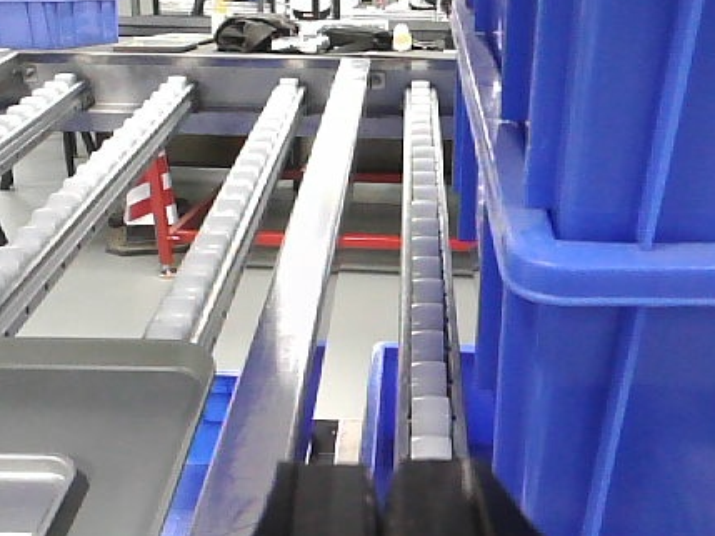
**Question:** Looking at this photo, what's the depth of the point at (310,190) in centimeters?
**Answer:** It's 74.1 cm away.

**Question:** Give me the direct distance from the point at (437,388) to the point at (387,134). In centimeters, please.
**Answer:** Around 73.8 cm.

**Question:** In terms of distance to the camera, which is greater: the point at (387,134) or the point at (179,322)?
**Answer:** The point at (387,134) is further.

